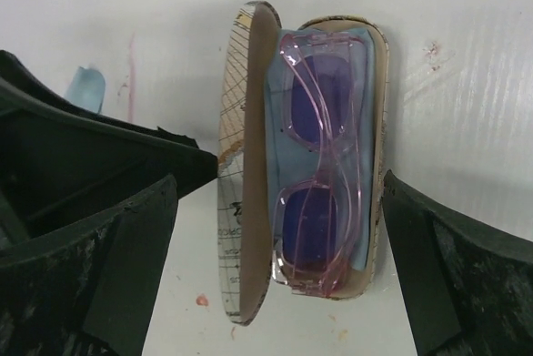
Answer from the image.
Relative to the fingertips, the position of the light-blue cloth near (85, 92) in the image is higher.
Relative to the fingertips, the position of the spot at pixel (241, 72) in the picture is higher.
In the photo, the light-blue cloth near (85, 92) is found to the left of the gripper.
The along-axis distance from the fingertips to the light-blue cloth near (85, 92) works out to 162 millimetres.
